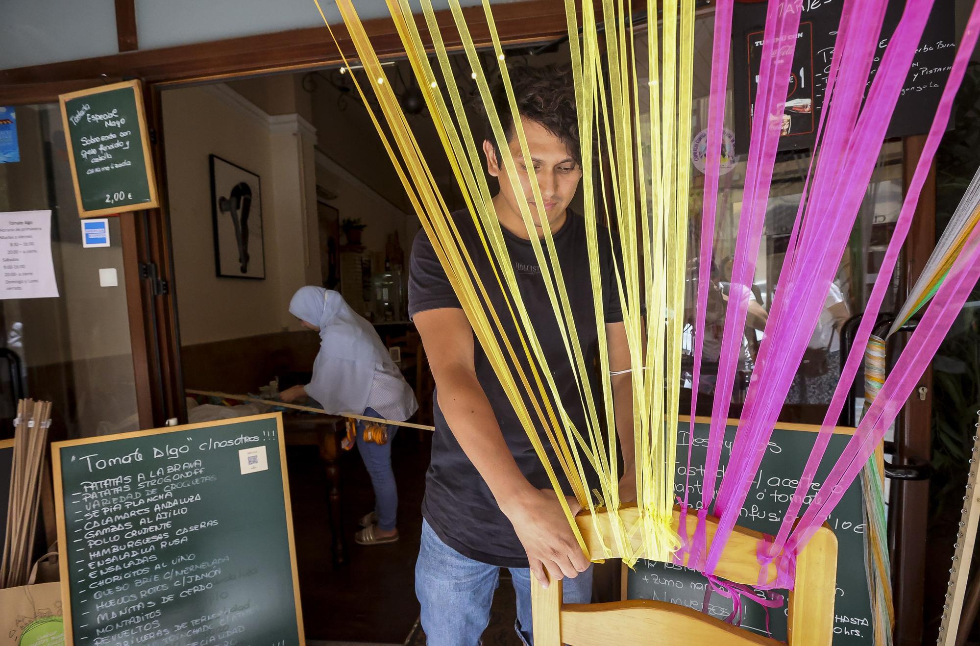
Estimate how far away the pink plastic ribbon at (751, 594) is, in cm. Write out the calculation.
Edge pixels: (705, 576), (783, 603)
True span ~ 9.9 cm
Span in pixels = sqrt((783 - 705)**2 + (603 - 576)**2) = 83 px
Focal length ~ 480 px
Distance = focal length * true span / span in pixels = 480 * 9.9 / 83 = 57.3 cm
